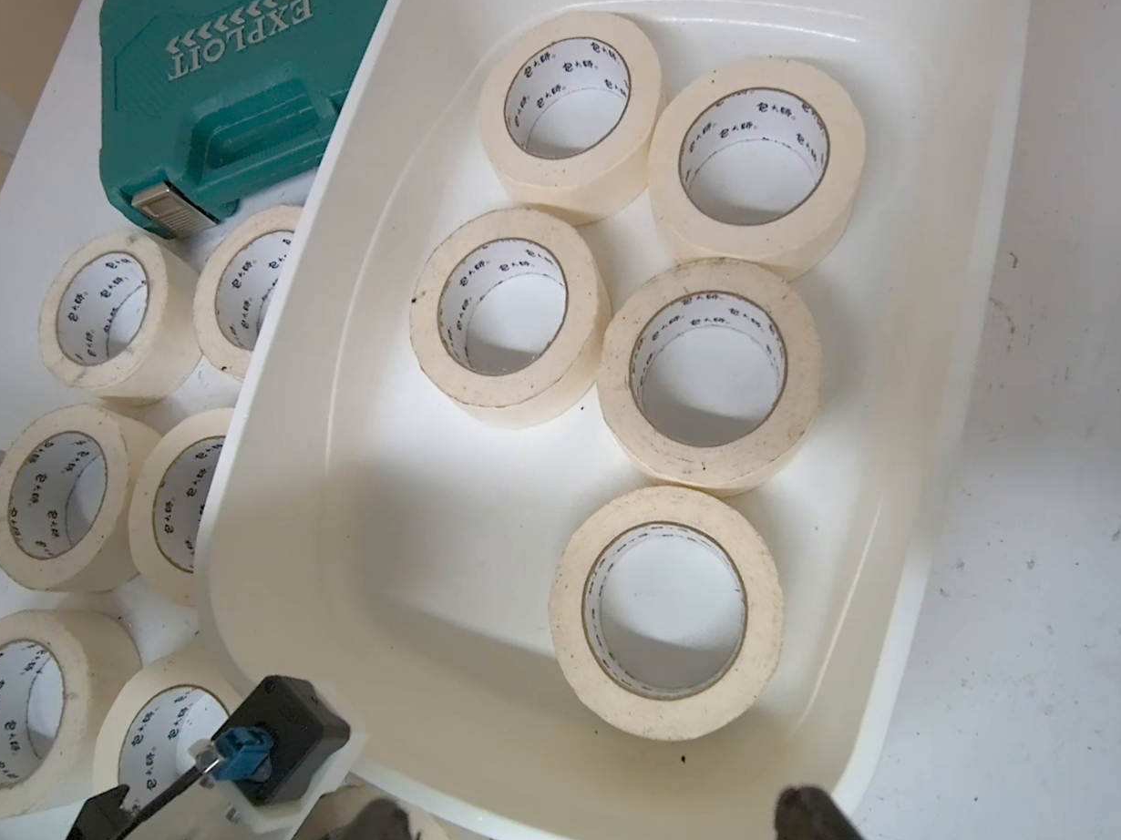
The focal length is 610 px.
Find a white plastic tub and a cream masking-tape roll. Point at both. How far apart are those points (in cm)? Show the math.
White plastic tub: at (390, 523), depth ≈ 38.2 cm
Cream masking-tape roll: at (766, 108), depth ≈ 36.0 cm
Difference across the image ≈ 32.2 cm
Depth difference = 38.2 − 36.0 = 2.2 cm
Total distance = √(difference across the image² + depth difference²) = √(32.2² + 2.2²) = 32.3 cm
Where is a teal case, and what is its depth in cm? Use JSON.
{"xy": [232, 33], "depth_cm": 43.2}
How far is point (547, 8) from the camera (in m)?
0.39
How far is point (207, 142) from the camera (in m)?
0.43
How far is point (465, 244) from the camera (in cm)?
37.3
